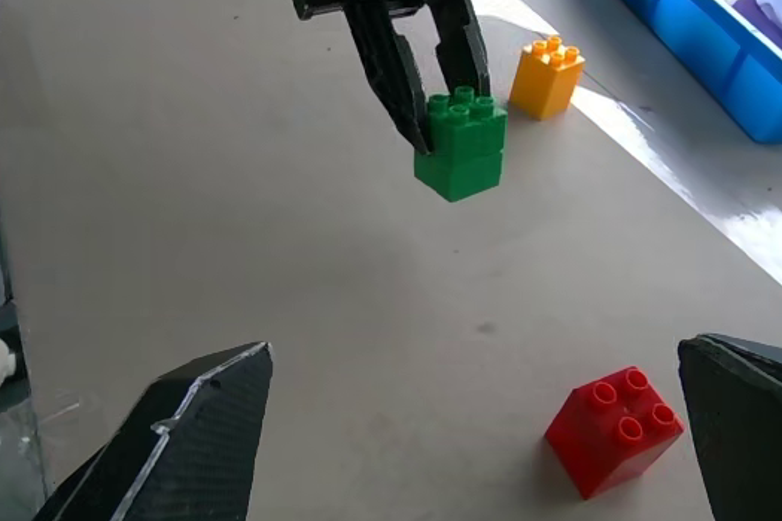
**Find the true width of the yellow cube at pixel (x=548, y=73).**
3.9 cm.

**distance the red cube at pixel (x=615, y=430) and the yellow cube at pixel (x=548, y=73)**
23.9 cm.

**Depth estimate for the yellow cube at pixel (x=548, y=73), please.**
35.2 cm.

